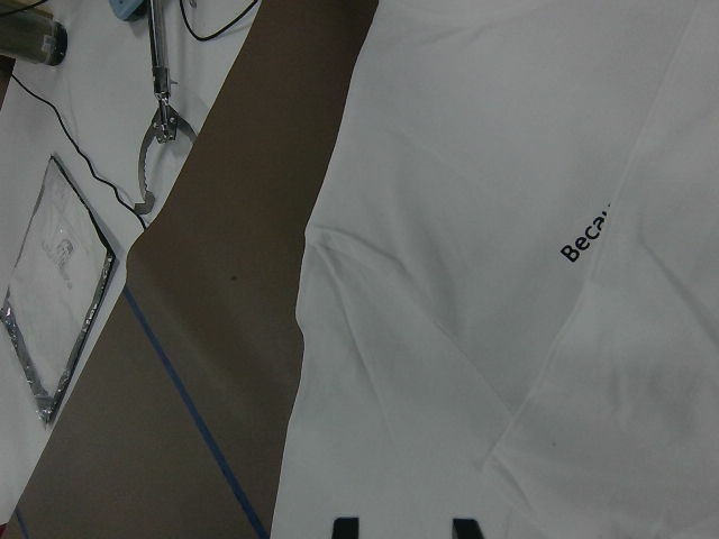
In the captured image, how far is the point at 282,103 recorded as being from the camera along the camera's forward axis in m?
0.381

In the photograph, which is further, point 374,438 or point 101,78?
point 101,78

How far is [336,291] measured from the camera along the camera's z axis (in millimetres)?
348

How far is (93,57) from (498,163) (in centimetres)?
72.0

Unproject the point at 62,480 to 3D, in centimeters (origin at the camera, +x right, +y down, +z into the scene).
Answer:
(-34.4, 24.4, 59.6)

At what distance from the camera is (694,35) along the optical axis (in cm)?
22.5

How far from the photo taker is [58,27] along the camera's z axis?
821 millimetres

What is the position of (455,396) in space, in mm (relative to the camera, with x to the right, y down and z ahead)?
(54, 73, 294)

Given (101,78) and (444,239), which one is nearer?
(444,239)

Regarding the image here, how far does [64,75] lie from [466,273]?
0.812 metres

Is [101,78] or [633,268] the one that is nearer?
[633,268]

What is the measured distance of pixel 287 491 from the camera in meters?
0.376

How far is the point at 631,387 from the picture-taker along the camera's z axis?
237 mm

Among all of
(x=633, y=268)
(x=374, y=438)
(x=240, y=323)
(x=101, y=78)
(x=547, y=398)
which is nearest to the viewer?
(x=633, y=268)

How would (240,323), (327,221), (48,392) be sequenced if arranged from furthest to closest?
(48,392) → (240,323) → (327,221)

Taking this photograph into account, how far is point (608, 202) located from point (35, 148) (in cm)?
94.1

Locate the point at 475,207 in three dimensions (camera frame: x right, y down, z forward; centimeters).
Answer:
(6.4, -3.4, 28.8)

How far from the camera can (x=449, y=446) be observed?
296 mm

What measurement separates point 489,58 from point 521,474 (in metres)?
0.223

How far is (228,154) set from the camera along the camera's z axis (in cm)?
41.8

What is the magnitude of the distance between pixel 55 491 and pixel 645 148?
68.8 cm

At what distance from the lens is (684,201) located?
0.743 ft

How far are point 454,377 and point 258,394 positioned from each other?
168 mm
